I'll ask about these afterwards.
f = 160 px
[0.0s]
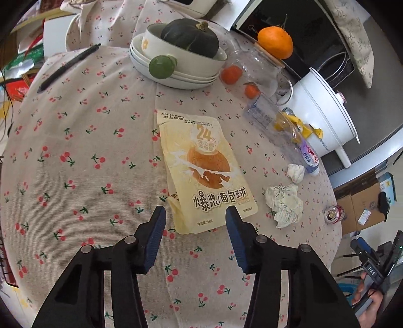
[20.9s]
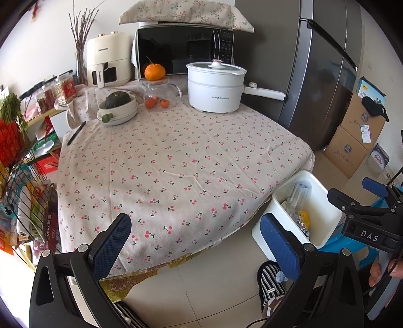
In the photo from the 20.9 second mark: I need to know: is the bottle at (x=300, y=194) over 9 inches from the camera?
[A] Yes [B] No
[A] Yes
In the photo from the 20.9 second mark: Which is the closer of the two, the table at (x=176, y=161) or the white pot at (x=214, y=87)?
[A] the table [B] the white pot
[A] the table
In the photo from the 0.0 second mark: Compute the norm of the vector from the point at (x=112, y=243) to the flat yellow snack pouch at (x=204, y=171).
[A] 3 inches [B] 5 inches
[B] 5 inches
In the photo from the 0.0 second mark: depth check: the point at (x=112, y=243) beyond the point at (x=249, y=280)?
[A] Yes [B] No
[B] No
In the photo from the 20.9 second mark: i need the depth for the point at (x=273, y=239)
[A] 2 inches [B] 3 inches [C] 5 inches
[B] 3 inches
